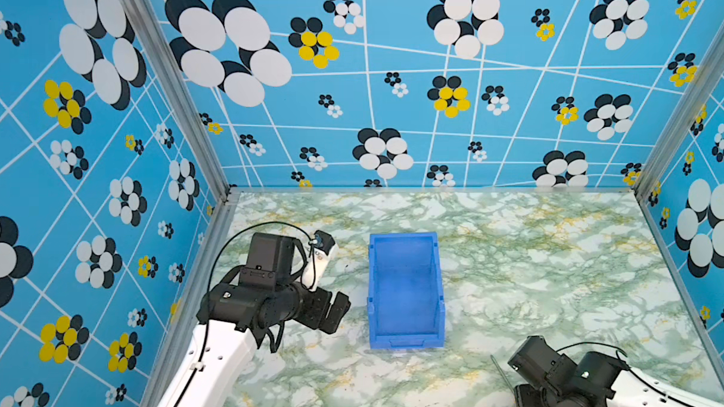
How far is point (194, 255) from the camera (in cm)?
113.8
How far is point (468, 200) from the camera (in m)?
1.205
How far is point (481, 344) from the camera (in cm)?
94.2
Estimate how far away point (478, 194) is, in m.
1.221
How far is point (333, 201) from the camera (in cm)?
120.6
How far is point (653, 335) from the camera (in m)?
0.954
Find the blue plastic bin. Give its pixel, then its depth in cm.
(404, 286), 102.7 cm
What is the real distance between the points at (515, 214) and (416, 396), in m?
0.551
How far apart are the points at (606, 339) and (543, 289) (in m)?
0.167
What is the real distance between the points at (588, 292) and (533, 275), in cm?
12.9
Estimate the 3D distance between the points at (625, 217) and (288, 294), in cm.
92.5
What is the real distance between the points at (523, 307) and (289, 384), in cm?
53.2
